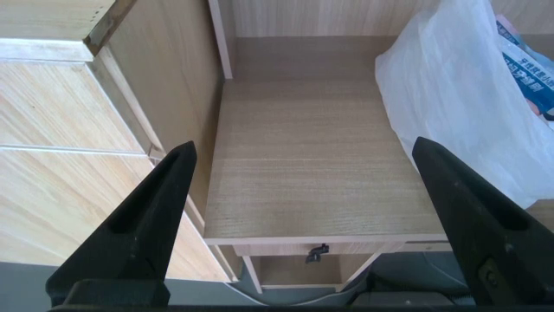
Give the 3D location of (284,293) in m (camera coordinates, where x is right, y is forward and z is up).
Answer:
(0.040, 0.959, -0.439)

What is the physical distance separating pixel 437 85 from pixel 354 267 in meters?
0.502

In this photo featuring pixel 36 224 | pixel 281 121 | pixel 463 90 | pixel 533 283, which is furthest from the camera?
pixel 36 224

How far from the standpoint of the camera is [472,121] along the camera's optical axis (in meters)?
0.351

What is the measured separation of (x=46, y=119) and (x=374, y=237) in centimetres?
40.2

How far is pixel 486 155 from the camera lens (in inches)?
13.62

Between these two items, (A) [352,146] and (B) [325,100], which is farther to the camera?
(B) [325,100]

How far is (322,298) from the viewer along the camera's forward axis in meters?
0.960

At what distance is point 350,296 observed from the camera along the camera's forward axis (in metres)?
0.967

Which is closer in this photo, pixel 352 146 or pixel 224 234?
pixel 224 234

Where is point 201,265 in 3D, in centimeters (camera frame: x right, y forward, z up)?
(-18.3, 73.7, -26.5)

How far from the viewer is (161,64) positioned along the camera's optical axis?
0.324m

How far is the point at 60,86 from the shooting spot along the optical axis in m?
0.243

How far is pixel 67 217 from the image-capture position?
50.8 cm

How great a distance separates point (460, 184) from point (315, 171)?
0.340 m

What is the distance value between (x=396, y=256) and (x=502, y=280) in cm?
108.1

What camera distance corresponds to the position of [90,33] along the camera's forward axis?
0.213m

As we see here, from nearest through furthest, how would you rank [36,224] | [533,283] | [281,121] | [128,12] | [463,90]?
[533,283], [128,12], [463,90], [281,121], [36,224]

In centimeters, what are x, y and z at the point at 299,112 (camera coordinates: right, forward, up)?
(4.8, 50.4, 8.8)

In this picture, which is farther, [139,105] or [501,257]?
[139,105]

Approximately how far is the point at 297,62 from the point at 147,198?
0.536m

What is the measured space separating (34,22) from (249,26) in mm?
446

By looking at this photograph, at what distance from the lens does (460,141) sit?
36.6 centimetres
